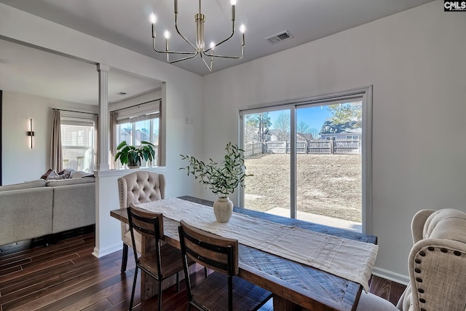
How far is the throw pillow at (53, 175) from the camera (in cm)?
431.2
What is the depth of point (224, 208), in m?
1.717
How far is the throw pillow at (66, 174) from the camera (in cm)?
469.3
